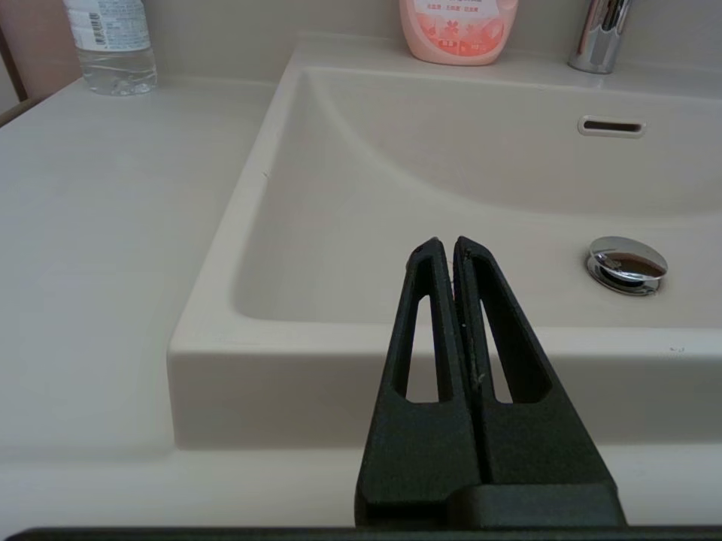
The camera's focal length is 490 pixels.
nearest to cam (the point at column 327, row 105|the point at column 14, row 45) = point at column 327, row 105
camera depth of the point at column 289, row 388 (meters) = 0.18
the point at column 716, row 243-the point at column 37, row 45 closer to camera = point at column 716, row 243
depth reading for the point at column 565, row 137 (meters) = 0.46
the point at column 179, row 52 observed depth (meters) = 0.54
